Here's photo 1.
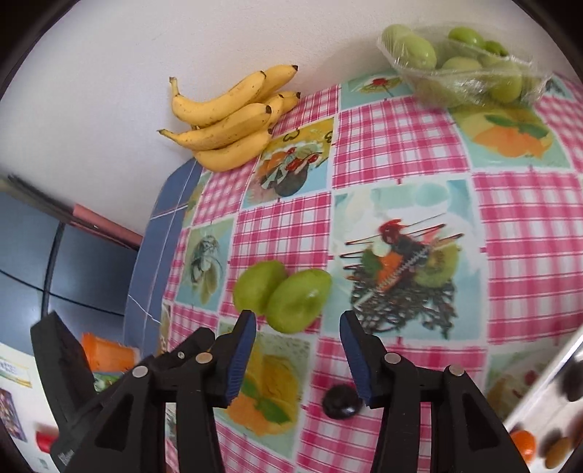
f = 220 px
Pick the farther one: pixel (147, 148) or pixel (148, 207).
pixel (148, 207)

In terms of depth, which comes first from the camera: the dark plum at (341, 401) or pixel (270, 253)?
the dark plum at (341, 401)

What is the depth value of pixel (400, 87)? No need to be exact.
19 cm

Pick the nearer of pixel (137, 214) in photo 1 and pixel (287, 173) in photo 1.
pixel (287, 173) in photo 1

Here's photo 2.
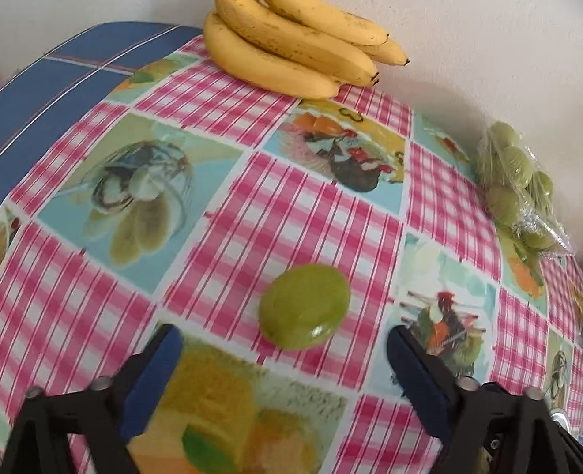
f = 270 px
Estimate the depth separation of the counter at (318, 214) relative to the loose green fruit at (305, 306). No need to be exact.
6 cm

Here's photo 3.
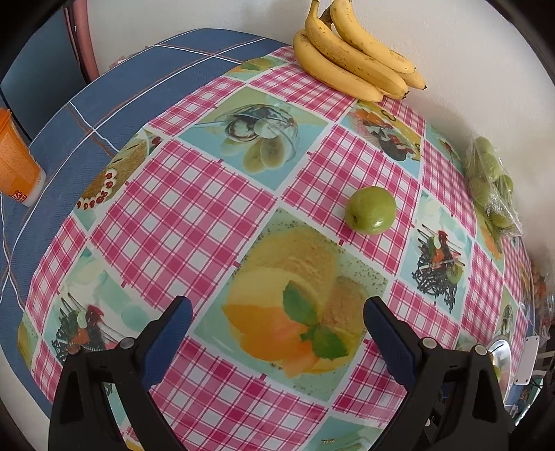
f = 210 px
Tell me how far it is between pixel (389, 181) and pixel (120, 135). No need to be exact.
30 cm

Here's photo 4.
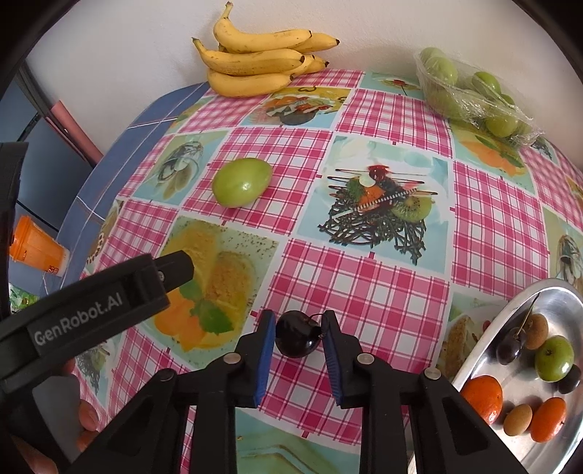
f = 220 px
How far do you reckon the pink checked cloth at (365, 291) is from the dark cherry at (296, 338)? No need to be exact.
5 cm

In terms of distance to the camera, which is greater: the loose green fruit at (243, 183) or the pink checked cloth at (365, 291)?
the loose green fruit

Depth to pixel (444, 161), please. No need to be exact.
16 cm

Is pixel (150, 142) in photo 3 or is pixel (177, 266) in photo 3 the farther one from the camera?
pixel (150, 142) in photo 3

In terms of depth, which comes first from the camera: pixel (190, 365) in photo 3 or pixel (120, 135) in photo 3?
pixel (190, 365) in photo 3

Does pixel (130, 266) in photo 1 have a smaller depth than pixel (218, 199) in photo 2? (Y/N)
N

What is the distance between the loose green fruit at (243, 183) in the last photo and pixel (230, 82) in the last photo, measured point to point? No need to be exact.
25 cm

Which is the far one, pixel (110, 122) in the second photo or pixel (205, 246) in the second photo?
pixel (110, 122) in the second photo

